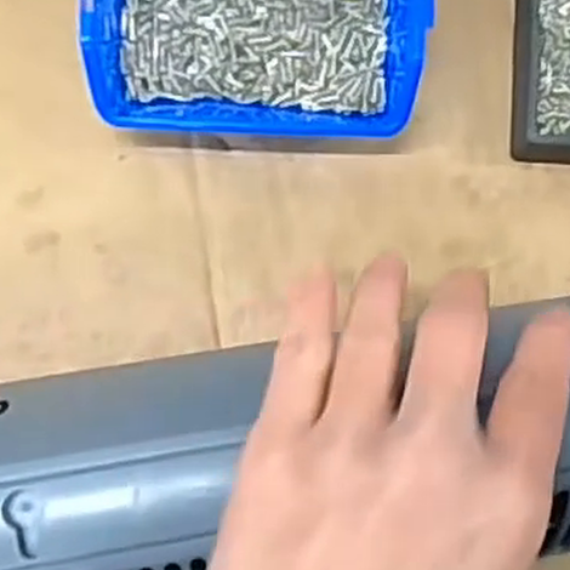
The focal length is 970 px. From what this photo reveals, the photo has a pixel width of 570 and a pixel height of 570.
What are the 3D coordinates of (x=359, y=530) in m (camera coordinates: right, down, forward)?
(0.016, 0.055, 0.212)

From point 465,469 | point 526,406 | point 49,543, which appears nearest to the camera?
point 465,469

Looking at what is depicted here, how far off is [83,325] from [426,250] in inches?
5.04

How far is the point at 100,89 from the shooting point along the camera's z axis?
1.081ft

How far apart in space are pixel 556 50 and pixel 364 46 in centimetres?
7.1

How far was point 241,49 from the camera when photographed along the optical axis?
0.35 metres

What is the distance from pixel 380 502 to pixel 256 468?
34 millimetres

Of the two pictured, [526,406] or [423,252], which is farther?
[423,252]

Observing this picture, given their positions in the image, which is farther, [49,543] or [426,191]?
[426,191]

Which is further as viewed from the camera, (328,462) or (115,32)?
(115,32)

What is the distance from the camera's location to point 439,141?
14.40 inches

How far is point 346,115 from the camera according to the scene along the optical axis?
34.7 cm

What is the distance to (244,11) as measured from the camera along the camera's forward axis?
0.36 meters

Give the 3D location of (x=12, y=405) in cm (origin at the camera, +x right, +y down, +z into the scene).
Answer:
(-8.2, 3.7, 29.9)

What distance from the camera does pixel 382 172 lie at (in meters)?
0.36

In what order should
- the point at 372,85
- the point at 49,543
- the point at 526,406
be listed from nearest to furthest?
1. the point at 526,406
2. the point at 49,543
3. the point at 372,85

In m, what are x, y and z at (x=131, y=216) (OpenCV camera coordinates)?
(-0.055, -0.024, 0.358)

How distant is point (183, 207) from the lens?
0.36 m

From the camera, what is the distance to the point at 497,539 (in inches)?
8.39

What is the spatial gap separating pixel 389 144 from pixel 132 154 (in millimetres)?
94

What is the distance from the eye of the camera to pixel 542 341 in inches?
10.32

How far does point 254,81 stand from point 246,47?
0.01 meters

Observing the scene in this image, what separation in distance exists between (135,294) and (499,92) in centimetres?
15.6
